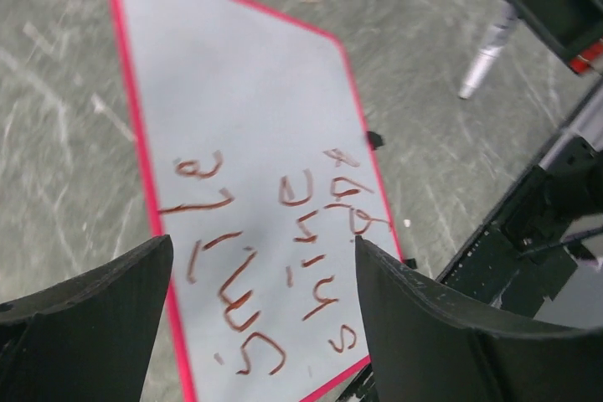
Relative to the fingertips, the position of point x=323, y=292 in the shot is lower.
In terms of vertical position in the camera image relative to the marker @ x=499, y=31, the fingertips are further down.
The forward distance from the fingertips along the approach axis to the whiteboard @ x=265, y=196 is 10.6 cm.
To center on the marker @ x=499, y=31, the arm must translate right.
